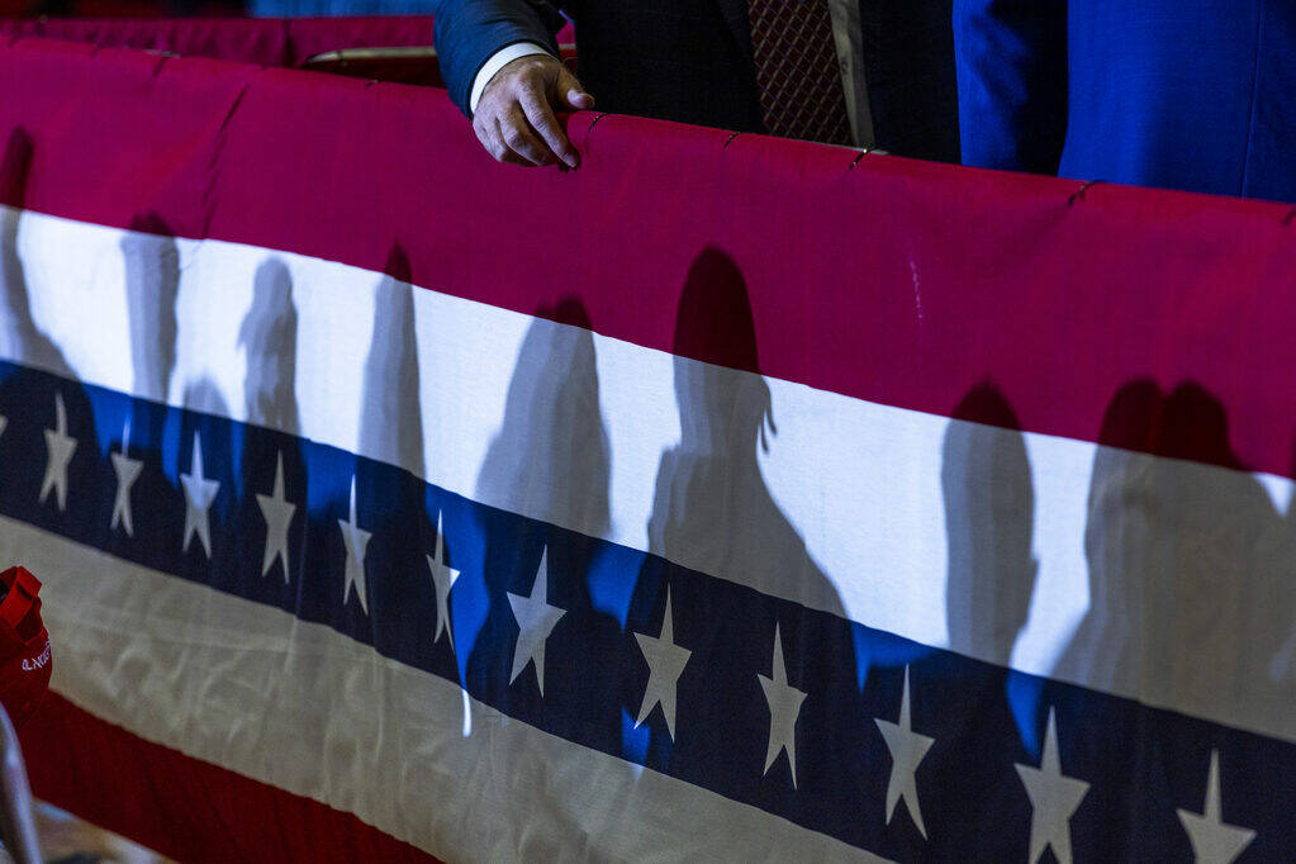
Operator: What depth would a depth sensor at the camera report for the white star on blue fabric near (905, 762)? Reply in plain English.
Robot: Somewhere near 6.3 feet.
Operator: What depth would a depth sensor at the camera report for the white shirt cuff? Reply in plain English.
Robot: Somewhere near 6.9 feet.
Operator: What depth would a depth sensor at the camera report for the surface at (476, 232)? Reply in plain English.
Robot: Somewhere near 7.0 feet.
